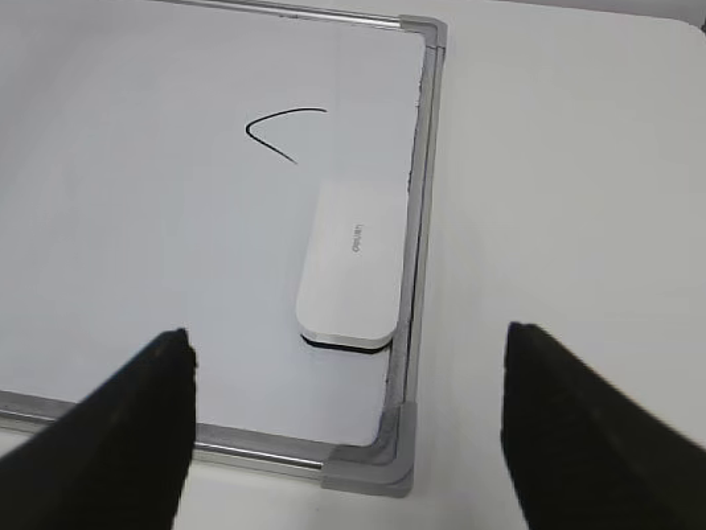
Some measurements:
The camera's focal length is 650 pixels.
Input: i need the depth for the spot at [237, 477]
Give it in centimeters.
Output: about 35.5 cm
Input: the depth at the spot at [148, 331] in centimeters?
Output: about 40.1 cm
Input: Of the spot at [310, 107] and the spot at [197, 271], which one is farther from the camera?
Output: the spot at [310, 107]
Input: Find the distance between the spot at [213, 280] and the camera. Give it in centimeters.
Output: about 42.7 cm
